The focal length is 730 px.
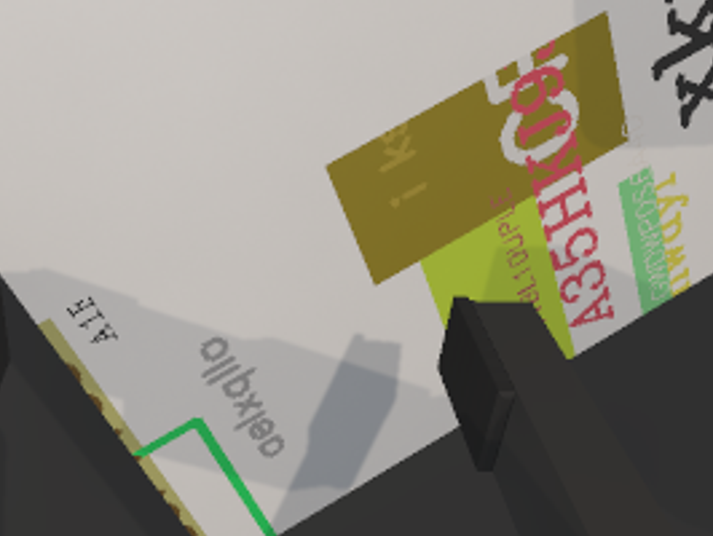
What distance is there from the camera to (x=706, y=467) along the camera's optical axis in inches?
9.99

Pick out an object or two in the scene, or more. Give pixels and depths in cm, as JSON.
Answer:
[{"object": "book", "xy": [416, 52], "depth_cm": 10.8}]

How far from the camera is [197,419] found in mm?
122

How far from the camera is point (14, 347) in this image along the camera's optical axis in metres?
0.135

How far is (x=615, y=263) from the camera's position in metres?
0.146

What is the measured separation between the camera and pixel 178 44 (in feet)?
0.302

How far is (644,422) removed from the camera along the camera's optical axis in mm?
230

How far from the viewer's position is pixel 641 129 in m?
0.134

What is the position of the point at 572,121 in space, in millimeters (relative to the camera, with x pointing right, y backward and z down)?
(35, -126, -25)

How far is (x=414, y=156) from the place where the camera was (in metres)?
0.116
